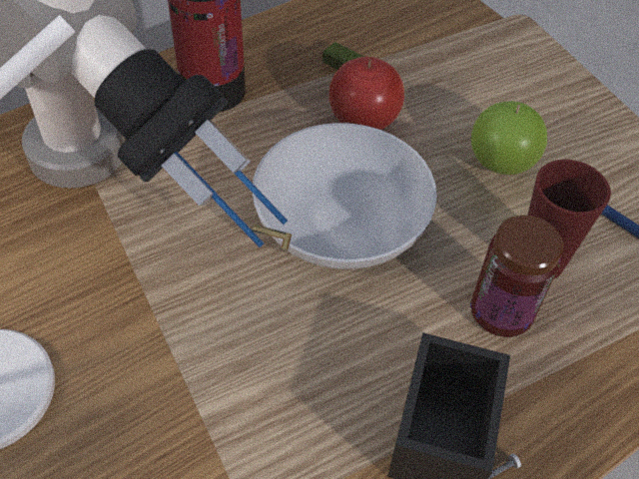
camera range to the spot at pixel (422,384) = 69.3 centimeters.
the spot at pixel (478,160) depth from viewpoint = 83.9 centimeters.
the spot at pixel (415,187) camera depth = 80.4 centimeters.
the bowl at (345,195) distance to camera = 82.5 centimeters.
the bolt at (511,462) depth estimate = 64.7 centimeters.
the bin at (450,412) depth from viewpoint = 67.7 centimeters.
lens-to-hex key at (276,234) distance = 66.9 centimeters.
